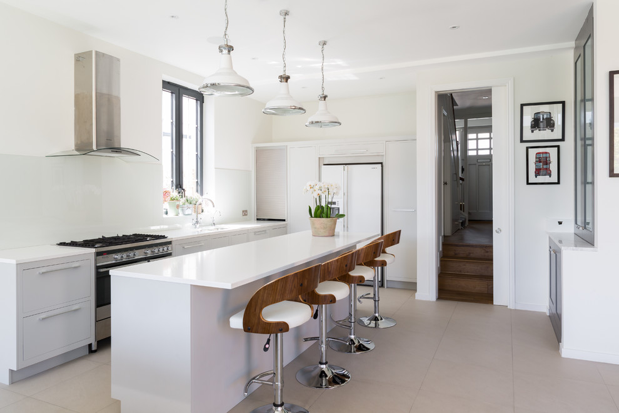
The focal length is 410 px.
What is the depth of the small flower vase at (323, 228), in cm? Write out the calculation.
Edges: (309, 220), (337, 220)
True span ≈ 26.9 cm
Span in pixels = 337 - 309 = 28 px
Depth = focal length · true span / span in pixels = 410 · 26.9 / 28 = 393.9 cm
